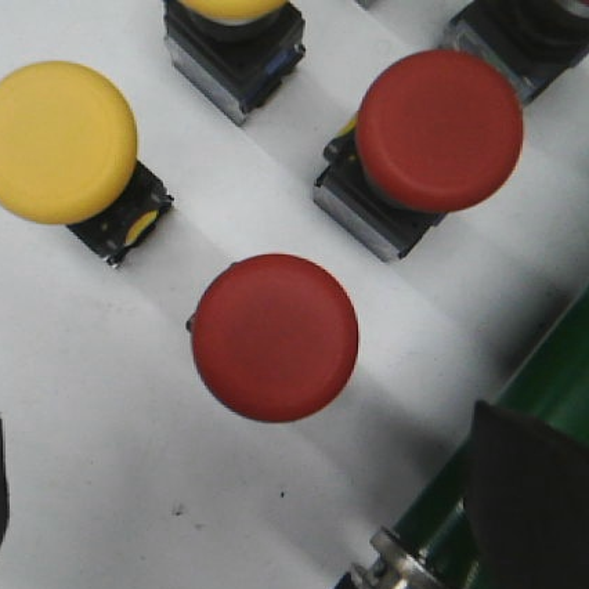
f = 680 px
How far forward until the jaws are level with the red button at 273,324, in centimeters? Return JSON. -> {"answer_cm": 4.5}
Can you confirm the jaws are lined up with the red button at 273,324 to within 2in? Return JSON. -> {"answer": true}
